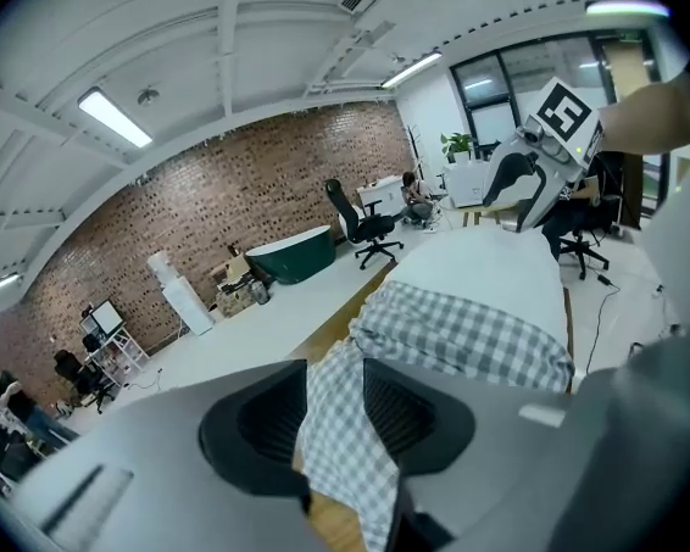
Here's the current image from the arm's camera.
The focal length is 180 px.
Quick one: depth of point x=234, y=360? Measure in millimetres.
about 1614 mm
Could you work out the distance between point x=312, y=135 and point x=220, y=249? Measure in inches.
about 97.8 in
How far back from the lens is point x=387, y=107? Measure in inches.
about 134.3 in
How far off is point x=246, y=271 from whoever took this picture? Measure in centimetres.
about 238.3 cm
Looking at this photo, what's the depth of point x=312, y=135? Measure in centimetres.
about 275.2 cm
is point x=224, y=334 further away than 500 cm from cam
no
